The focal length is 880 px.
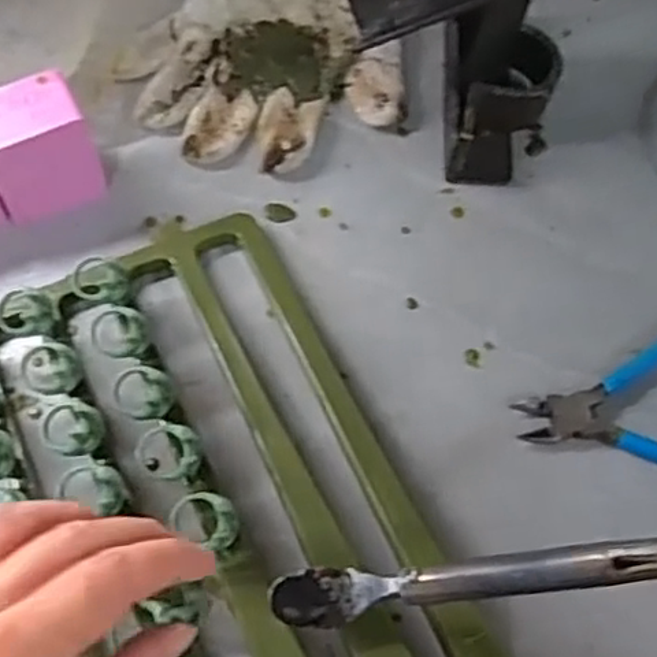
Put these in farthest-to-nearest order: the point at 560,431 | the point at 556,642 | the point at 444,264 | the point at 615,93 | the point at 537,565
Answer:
the point at 615,93
the point at 444,264
the point at 560,431
the point at 556,642
the point at 537,565

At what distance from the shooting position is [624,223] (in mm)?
497

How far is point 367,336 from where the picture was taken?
459 millimetres

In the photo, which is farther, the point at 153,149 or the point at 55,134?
the point at 153,149

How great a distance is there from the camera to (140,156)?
50.1cm

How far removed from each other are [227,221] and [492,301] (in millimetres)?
147

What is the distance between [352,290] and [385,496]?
121 millimetres

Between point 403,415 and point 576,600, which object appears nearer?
point 576,600

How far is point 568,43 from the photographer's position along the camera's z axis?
565mm

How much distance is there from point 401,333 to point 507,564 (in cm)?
16.8

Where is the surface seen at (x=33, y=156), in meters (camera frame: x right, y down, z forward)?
(-0.151, -0.088, 0.439)

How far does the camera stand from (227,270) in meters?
0.47

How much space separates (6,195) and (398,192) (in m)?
0.21

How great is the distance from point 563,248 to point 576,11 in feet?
0.62

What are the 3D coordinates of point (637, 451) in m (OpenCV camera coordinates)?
(0.146, 0.058, 0.427)

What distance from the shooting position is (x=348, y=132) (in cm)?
51.7

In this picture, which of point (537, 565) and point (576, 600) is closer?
point (537, 565)

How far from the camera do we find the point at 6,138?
1.383ft

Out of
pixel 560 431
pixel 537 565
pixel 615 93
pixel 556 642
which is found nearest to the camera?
pixel 537 565

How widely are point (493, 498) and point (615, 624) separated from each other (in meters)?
0.07

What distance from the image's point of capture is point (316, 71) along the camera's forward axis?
20.53 inches

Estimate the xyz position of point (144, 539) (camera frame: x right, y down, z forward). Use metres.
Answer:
(-0.060, 0.069, 0.282)

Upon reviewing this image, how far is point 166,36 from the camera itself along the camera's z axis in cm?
53.1
